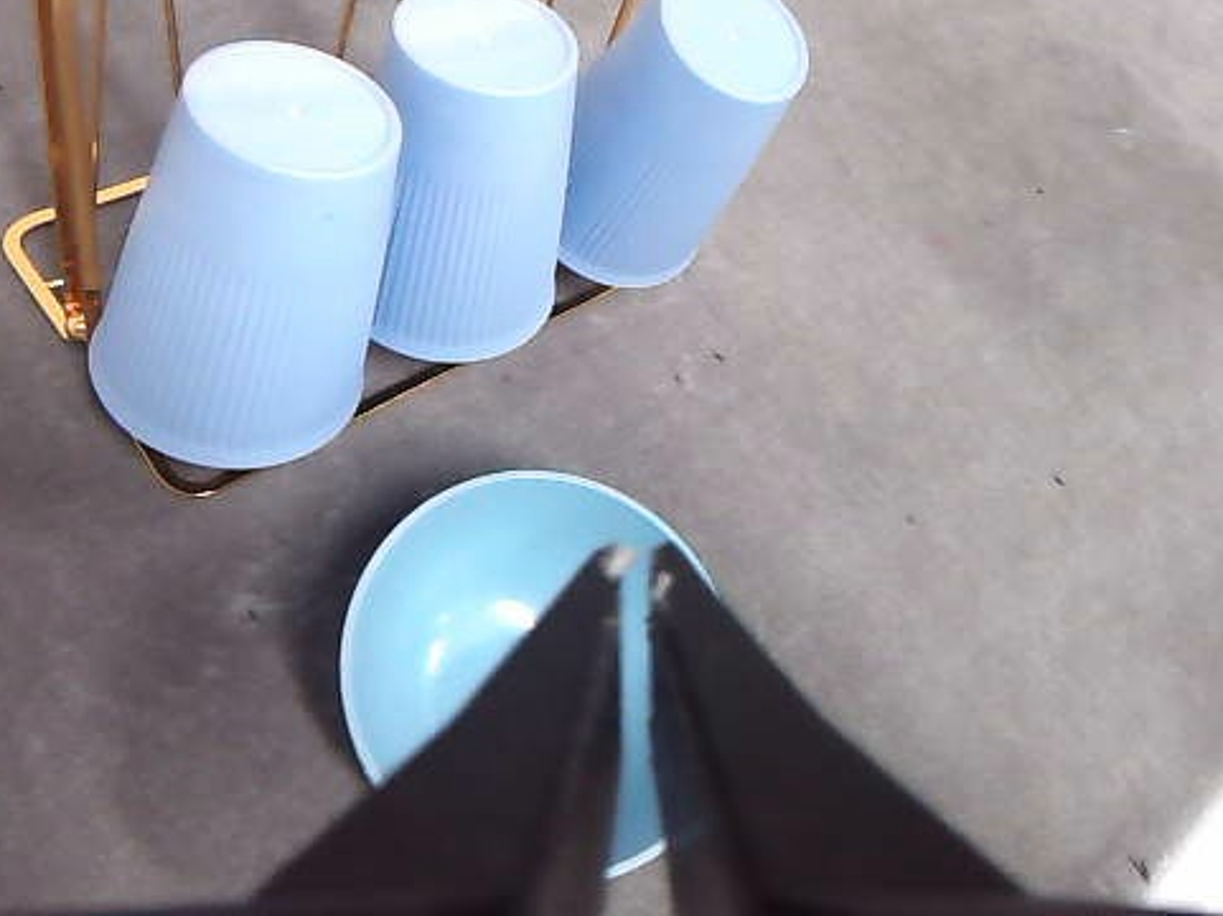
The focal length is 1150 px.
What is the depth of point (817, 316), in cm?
52.9
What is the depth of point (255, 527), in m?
0.389
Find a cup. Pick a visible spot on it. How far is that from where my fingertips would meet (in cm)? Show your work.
Where the fingertips would meet: at (646, 584), depth ≈ 12.3 cm
Cup: at (230, 342), depth ≈ 31.7 cm
Ahead = object depth − fingertip depth = 31.7 − 12.3 = 19.4 cm
Right of the fingertips ≈ -11.3 cm
Down from the fingertips ≈ -2.0 cm
Distance = √(ahead² + right² + down²) = √(19.4² + (-11.3)² + (-2.0)²) = 22.5 cm
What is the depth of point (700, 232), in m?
0.441
